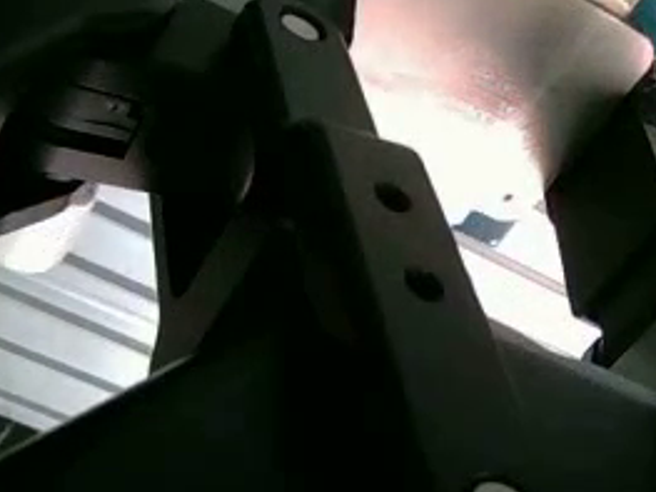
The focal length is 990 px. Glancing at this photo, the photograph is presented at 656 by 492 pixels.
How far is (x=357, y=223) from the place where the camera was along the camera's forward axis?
0.265 feet

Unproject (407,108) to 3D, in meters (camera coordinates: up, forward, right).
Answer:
(0.020, 0.142, 0.012)

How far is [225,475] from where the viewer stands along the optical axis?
0.230 feet

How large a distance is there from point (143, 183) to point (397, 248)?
39 mm

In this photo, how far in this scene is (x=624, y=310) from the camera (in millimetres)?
127

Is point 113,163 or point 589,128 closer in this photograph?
point 113,163

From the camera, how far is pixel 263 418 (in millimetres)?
75

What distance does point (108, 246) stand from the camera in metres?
0.529

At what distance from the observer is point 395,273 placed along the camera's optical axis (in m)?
0.078

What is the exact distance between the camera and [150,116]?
0.345 feet

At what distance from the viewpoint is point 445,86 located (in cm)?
14.1

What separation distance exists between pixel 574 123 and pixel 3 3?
3.32 inches

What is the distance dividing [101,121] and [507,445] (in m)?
0.056

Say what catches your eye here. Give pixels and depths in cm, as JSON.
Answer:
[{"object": "cpu", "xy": [505, 48], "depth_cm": 13.7}]

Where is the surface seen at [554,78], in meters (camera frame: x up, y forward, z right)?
(0.024, 0.140, 0.033)

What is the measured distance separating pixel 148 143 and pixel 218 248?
0.017 m

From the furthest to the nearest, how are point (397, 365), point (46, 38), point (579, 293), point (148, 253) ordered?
point (148, 253)
point (579, 293)
point (46, 38)
point (397, 365)

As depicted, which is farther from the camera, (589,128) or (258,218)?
(589,128)
